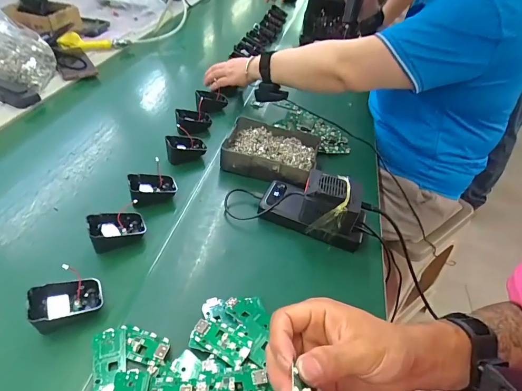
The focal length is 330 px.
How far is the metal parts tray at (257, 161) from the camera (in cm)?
59.0
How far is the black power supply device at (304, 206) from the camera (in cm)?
48.5
